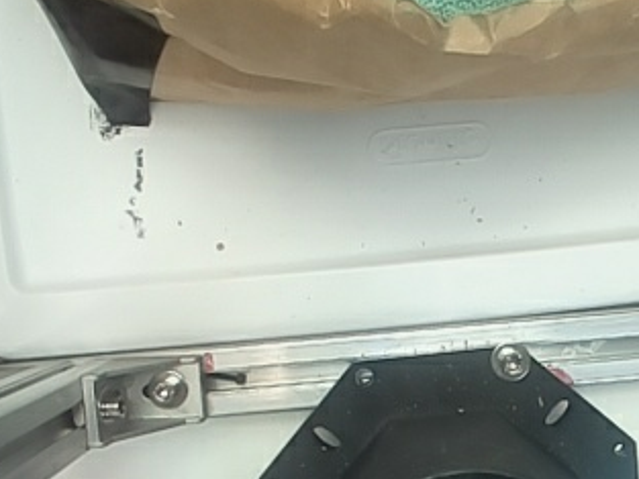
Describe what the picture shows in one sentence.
A white plastic surface with dark specks has crumpled brown paper and a bit of green material at the top, with a metal rail, a corner bracket and a black plate with screws along the bottom.

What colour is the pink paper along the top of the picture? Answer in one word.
Brown

Guess how far the point @ 431,202 is from the lens. Answer in centimetres. Answer in JSON.
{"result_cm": 26.8}

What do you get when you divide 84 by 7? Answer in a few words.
You get 12.

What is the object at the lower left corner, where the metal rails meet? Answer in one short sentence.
It is a metal corner bracket with screws in it.

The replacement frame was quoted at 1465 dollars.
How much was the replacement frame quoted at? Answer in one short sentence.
It was quoted at 1465 dollars.

